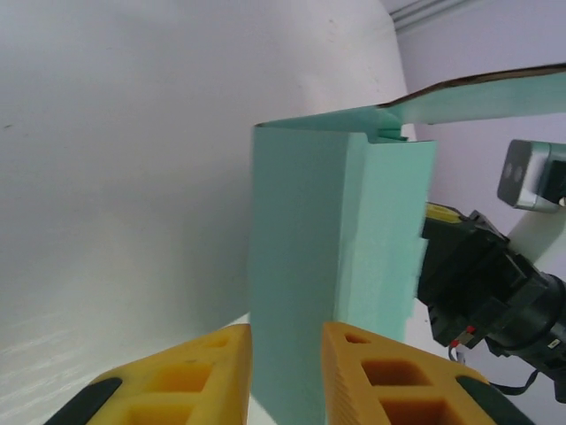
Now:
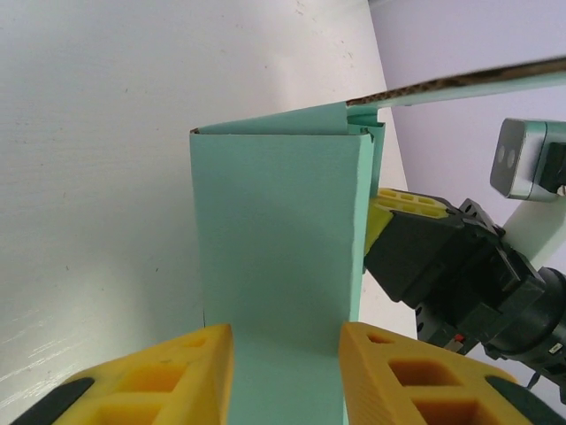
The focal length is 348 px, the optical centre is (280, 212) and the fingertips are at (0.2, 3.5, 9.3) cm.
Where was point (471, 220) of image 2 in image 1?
[482, 226]
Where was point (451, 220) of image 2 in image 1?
[465, 225]
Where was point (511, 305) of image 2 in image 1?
[518, 299]
